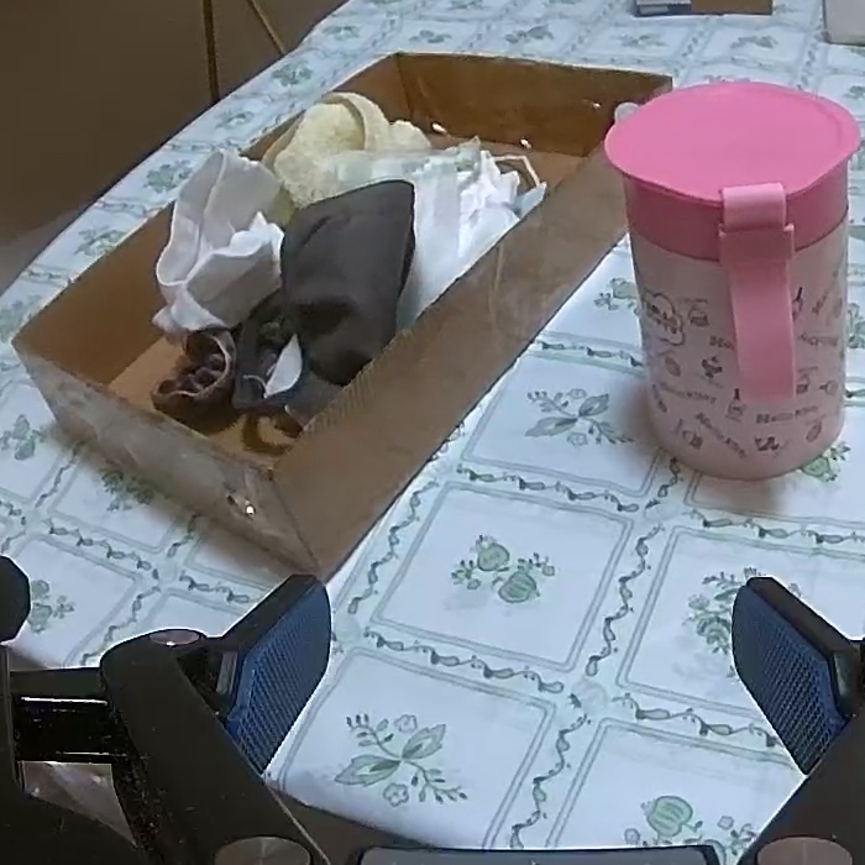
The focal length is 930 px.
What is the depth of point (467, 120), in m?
0.619
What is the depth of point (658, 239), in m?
0.321
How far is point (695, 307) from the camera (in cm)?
32.9
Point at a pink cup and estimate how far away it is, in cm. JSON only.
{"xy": [735, 173], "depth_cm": 30.0}
